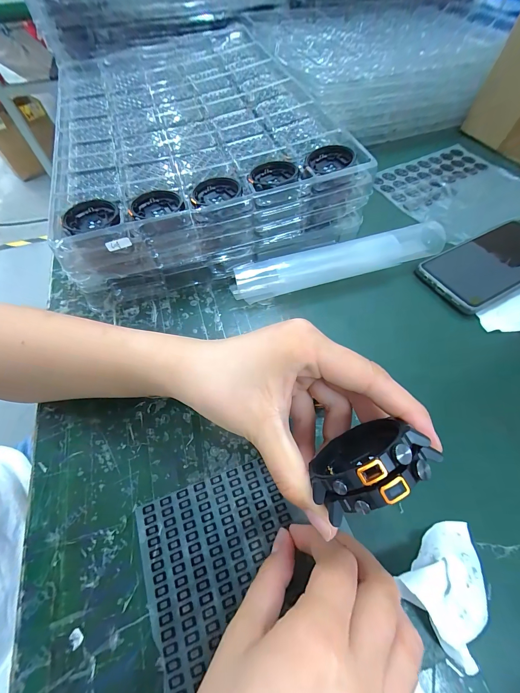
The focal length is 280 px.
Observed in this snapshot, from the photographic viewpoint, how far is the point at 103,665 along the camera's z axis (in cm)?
15.3

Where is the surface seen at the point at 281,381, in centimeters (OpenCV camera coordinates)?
(1.0, 1.7, 13.6)

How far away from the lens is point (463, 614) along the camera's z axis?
157 millimetres

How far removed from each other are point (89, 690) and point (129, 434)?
0.135 m

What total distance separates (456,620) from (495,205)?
444 millimetres

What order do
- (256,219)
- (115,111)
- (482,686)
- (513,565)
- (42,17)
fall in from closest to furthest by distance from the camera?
(482,686)
(513,565)
(256,219)
(115,111)
(42,17)

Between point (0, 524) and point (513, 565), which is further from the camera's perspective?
point (0, 524)

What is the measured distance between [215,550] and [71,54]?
77.2cm

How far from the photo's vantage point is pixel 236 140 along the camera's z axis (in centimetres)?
33.0

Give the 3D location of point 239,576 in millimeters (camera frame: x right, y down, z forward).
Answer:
(-13, 142, 170)

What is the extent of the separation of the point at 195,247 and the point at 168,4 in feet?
1.821

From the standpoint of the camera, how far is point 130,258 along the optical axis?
0.837 ft

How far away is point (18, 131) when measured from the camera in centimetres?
152.4

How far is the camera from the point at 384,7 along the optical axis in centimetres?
52.5

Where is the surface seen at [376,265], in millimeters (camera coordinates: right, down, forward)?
(124, -86, 294)

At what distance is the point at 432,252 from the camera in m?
0.302

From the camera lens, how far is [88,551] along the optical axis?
0.584ft

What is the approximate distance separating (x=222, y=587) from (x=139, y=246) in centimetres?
26.1

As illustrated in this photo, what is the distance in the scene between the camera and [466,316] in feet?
0.898

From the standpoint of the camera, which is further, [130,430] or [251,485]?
[130,430]

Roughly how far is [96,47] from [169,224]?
1.730 feet

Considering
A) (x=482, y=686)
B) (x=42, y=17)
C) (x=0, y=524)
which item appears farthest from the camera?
(x=42, y=17)

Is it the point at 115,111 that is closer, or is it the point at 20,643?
the point at 20,643
